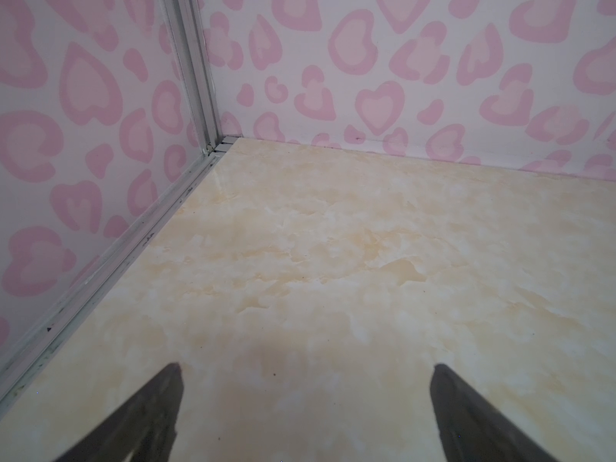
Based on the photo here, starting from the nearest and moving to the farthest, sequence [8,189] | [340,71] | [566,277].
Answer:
[8,189] → [566,277] → [340,71]

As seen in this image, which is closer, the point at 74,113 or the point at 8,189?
the point at 8,189

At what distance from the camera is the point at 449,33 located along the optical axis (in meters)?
0.34

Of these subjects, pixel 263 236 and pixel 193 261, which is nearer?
pixel 193 261

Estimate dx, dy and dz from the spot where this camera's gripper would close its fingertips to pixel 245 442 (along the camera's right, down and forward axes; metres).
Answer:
(-0.036, 0.072, 0.066)

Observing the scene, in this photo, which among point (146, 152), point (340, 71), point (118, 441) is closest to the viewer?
point (118, 441)

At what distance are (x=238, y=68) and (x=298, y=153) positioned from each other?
159 millimetres

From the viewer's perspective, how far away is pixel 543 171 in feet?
1.37

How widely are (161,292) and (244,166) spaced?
0.21 metres

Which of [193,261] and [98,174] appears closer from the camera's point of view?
[193,261]

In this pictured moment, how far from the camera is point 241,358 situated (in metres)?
0.20

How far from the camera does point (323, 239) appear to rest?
283mm

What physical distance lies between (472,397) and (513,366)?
17.1cm

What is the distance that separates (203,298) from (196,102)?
0.34 meters

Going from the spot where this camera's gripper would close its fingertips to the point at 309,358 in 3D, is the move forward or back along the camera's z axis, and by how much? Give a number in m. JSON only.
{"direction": "forward", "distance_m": 0.102}

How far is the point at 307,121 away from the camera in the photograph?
44.2cm

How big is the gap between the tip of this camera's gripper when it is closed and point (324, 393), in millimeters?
103

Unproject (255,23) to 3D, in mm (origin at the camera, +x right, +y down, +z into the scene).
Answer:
(-76, -279, 369)

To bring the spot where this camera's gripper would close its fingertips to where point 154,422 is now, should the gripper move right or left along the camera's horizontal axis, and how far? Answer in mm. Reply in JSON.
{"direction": "left", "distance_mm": 44}

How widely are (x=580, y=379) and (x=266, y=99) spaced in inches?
18.73

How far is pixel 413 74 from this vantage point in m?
0.37

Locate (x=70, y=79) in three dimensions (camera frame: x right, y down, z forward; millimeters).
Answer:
(-239, -143, 254)

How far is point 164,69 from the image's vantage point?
1.208ft

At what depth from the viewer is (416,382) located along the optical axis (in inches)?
7.35

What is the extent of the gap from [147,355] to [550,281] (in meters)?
0.36

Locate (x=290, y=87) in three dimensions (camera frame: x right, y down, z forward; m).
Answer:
(-0.030, -0.216, 0.414)

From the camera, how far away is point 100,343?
0.20 metres
